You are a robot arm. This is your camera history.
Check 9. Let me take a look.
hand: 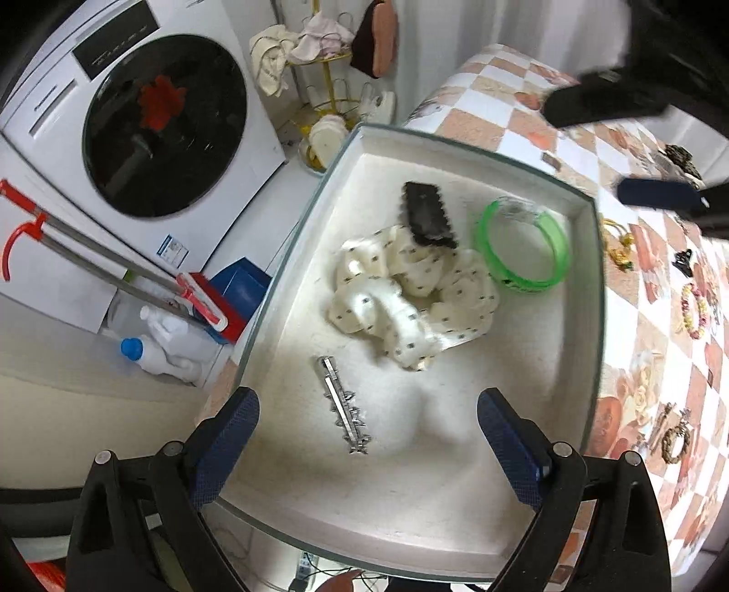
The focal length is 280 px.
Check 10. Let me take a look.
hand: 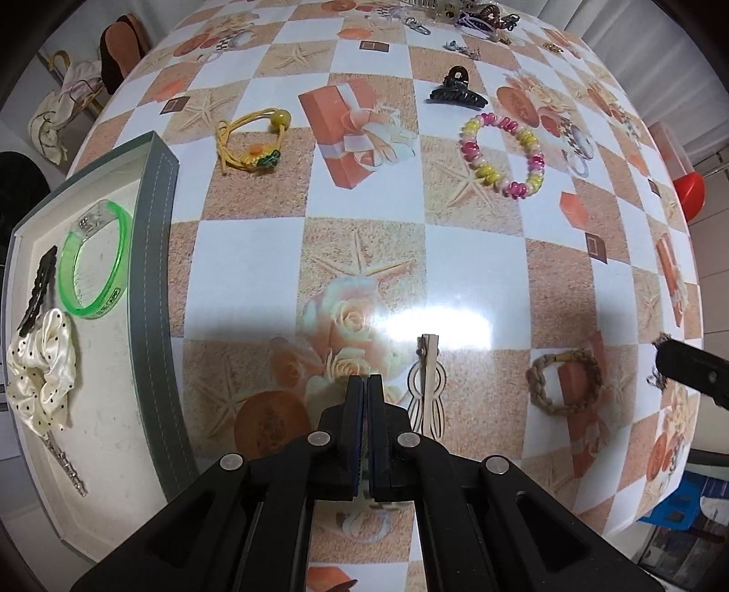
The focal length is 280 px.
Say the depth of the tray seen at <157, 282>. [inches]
4.6 inches.

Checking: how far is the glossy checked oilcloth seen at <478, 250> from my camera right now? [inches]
5.7 inches.

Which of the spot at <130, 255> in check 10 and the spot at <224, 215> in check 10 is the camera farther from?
The spot at <224, 215> in check 10.

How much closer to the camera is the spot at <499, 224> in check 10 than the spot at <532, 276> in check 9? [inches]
1.3 inches.

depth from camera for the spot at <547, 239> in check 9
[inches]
7.4 inches.

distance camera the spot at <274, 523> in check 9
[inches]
5.0 inches.

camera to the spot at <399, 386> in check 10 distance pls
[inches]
5.2 inches.

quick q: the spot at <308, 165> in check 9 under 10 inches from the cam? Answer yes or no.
No.

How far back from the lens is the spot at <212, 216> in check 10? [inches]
5.3 inches.

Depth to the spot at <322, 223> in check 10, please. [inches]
5.5 inches.

